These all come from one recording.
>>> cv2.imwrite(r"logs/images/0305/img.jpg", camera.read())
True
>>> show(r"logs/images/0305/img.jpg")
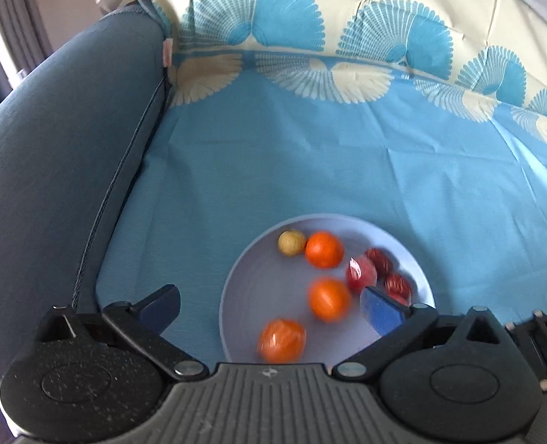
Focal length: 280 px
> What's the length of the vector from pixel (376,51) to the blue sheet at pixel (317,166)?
305 millimeters
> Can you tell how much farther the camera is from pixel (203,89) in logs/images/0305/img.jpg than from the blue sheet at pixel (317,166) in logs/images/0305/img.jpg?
96 millimeters
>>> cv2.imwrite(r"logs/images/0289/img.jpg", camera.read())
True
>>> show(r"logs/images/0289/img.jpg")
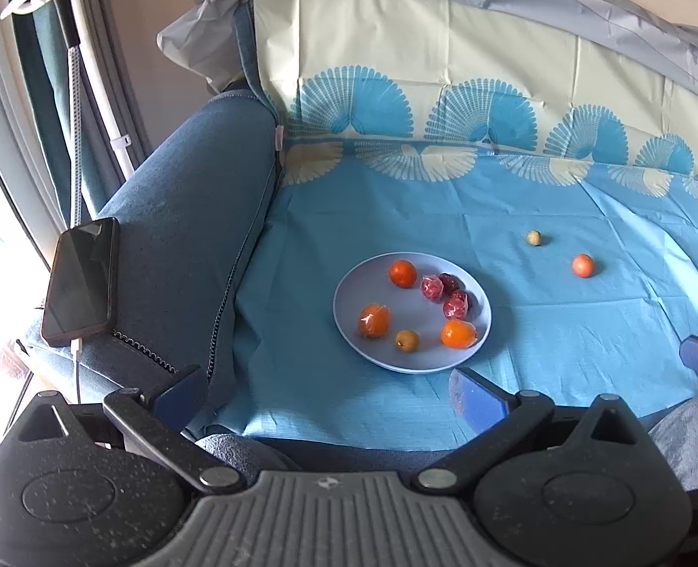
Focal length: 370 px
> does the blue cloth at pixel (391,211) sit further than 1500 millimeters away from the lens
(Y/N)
N
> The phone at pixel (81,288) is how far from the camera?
278 millimeters
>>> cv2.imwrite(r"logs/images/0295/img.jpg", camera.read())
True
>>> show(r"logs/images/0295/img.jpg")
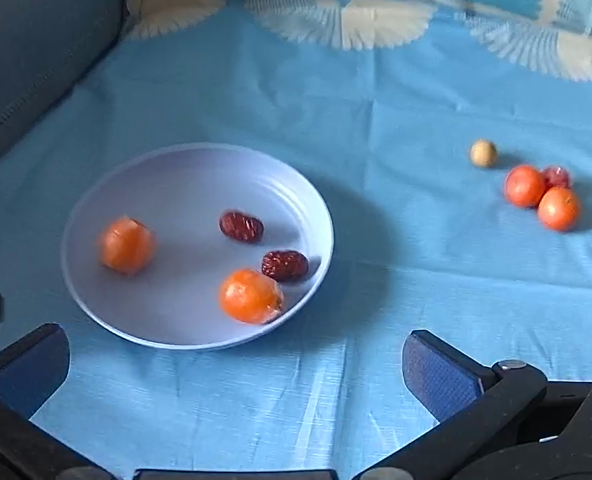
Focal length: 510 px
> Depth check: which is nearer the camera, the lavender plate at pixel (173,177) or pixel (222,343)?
pixel (222,343)
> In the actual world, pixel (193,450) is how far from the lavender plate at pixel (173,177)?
227 millimeters
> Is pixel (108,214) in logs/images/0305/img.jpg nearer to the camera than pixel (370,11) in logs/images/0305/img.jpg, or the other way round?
pixel (108,214) in logs/images/0305/img.jpg
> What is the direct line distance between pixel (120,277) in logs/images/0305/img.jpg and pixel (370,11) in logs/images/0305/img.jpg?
571 millimeters
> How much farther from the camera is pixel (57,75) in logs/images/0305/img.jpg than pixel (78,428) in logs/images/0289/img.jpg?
149 millimeters
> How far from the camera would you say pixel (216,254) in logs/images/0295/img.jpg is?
376 millimeters
